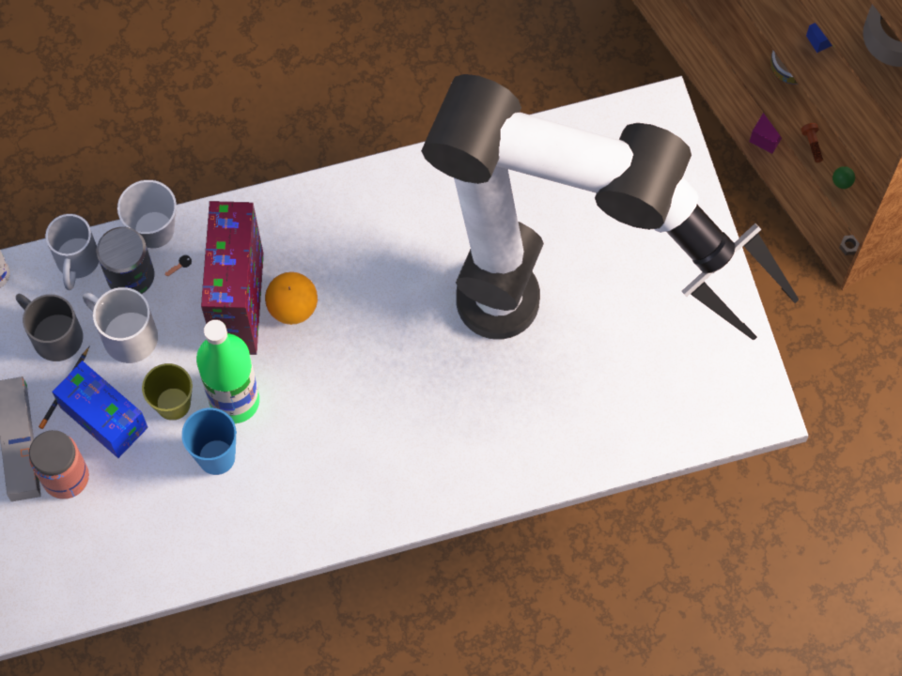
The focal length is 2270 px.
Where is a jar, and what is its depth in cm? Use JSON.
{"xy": [58, 464], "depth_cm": 324.5}
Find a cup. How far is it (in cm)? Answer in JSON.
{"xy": [148, 211], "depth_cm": 351.2}
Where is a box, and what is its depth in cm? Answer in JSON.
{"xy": [100, 409], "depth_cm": 332.8}
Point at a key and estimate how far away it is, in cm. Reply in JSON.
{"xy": [181, 263], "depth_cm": 348.7}
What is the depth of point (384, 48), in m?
4.359
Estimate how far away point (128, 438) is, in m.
3.359
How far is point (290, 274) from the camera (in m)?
3.414
